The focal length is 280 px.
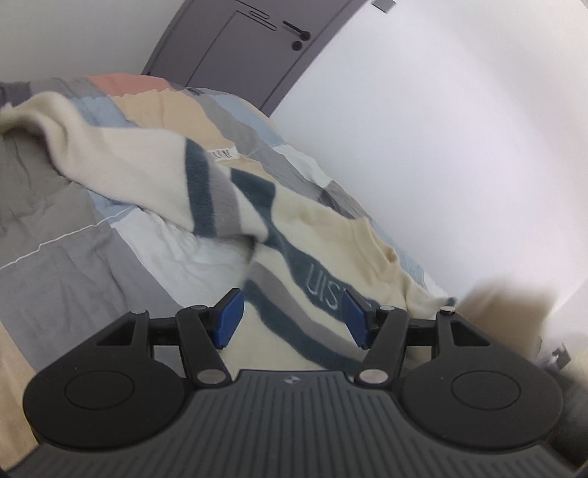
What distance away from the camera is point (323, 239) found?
0.493 metres

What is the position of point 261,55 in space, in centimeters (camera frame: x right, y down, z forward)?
(-17.2, -89.2, 119.2)

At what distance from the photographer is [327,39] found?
1.088 metres

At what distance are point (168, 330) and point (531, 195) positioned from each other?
158.3 cm

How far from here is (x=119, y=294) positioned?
0.660ft

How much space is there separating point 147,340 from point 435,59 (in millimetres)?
1412

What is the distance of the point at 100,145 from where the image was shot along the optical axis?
27.8 centimetres

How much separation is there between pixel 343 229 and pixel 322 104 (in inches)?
35.73

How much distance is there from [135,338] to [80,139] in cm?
32.1

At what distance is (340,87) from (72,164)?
119.2 cm

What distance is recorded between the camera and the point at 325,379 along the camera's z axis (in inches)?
2.33

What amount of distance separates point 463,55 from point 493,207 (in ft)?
2.488

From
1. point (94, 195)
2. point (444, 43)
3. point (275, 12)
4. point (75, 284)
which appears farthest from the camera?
point (275, 12)

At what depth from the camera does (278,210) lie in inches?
18.15

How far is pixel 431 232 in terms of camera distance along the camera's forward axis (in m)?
1.263

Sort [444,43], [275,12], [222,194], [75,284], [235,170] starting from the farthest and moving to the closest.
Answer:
[275,12] → [444,43] → [235,170] → [222,194] → [75,284]

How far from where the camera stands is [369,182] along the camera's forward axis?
1273 mm

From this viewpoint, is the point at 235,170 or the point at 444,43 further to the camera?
the point at 444,43

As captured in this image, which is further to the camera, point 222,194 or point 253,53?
point 253,53

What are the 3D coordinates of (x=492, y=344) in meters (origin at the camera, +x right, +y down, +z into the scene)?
(0.063, 0.036, 0.067)

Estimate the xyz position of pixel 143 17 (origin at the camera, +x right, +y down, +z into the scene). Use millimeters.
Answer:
(-860, -1215, 1023)

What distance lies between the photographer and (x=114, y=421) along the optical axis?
0.038 metres

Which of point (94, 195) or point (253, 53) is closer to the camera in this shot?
point (94, 195)
